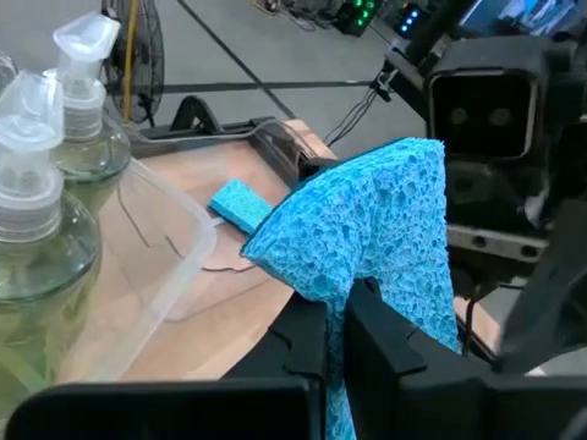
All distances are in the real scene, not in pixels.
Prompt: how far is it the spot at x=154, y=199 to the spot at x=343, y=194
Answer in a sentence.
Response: The spot at x=343, y=194 lies at a distance from the spot at x=154, y=199 of about 21.9 cm.

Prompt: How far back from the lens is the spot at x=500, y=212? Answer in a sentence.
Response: The spot at x=500, y=212 appears at a camera distance of 18.3 cm.

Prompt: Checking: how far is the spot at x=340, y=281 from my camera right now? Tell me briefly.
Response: The spot at x=340, y=281 is at a depth of 9.0 cm.

